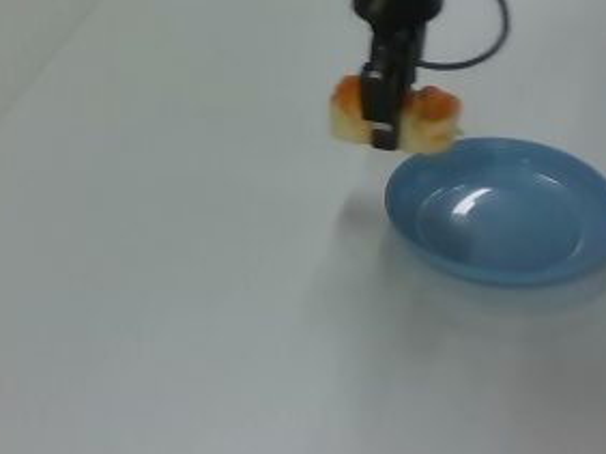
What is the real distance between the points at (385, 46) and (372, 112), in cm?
5.9
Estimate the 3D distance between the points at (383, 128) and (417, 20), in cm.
10.8
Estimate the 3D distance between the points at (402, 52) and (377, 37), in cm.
3.4
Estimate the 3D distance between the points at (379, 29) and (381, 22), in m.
0.006
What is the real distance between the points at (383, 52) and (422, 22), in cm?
3.8
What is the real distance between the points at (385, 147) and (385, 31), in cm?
11.6
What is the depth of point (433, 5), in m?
1.033
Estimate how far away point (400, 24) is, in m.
1.034
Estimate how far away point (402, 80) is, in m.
1.075
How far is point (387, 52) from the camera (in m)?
1.048
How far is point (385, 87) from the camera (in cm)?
103.8
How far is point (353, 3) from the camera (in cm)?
105.5
